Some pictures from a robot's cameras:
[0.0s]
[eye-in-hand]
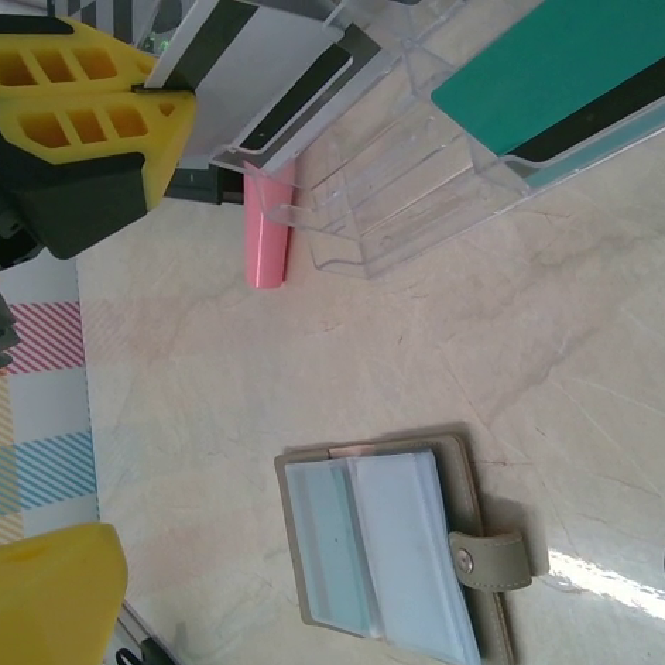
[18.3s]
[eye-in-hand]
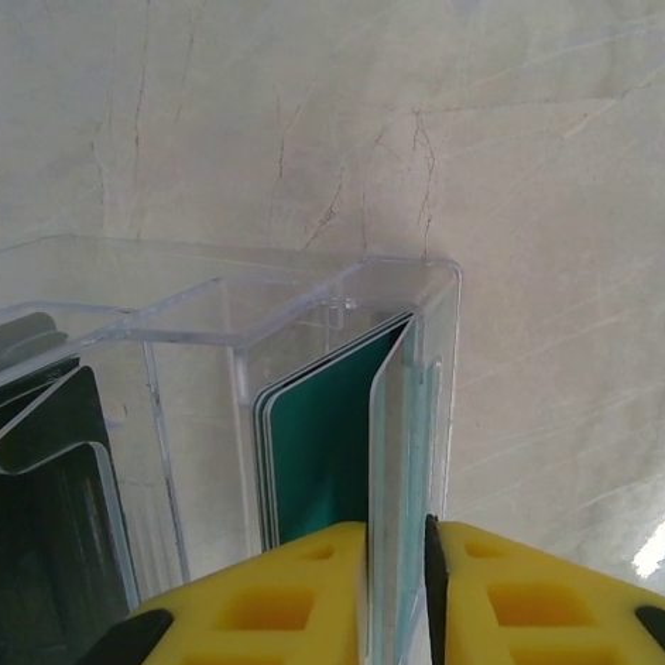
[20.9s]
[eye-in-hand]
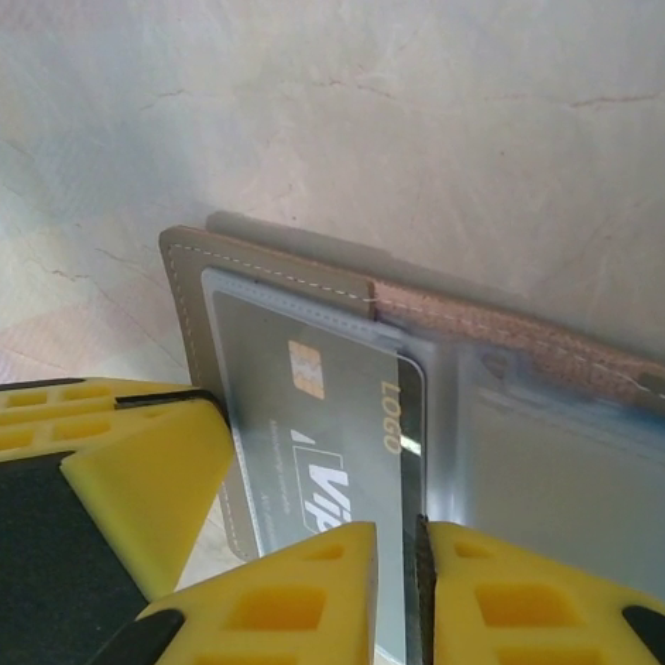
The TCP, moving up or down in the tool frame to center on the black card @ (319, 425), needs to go 0.8 cm up.
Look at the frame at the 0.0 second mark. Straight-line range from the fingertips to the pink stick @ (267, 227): 24.7 cm.
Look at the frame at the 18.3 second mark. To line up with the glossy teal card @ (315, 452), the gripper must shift left.
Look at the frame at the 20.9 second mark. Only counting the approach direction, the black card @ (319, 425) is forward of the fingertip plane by 2.4 cm.
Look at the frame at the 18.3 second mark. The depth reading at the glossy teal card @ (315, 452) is 9.1 cm.
